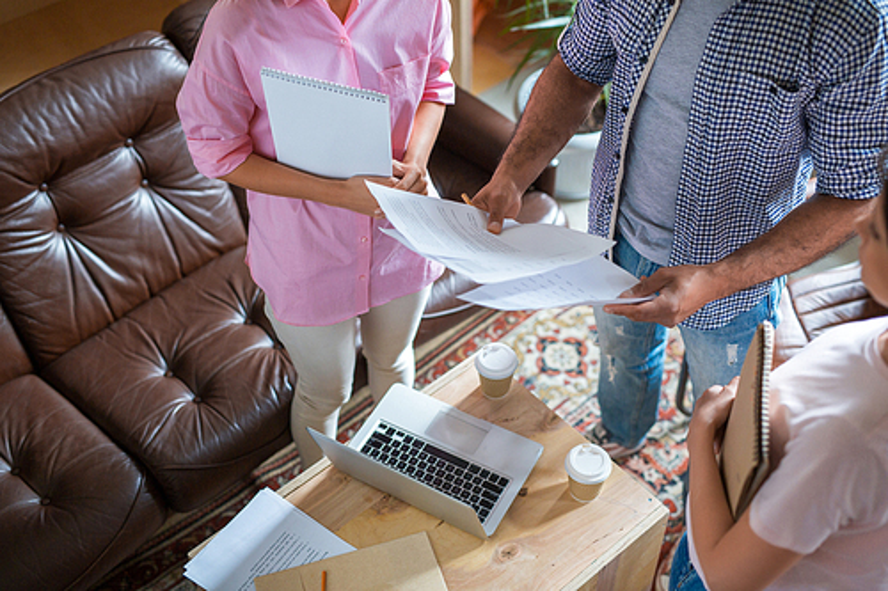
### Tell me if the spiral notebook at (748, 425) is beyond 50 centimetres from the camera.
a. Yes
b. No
a. Yes

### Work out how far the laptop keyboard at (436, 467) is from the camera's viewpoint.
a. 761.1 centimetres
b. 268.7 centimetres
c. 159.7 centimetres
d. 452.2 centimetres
c. 159.7 centimetres

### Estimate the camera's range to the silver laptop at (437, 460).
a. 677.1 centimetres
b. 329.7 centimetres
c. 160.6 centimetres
c. 160.6 centimetres

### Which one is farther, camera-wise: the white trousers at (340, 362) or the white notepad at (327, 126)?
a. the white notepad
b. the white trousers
b. the white trousers

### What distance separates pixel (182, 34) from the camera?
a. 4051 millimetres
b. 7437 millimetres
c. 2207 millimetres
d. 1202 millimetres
c. 2207 millimetres

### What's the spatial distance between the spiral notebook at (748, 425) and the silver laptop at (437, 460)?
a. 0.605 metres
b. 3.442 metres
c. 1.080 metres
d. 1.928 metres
a. 0.605 metres

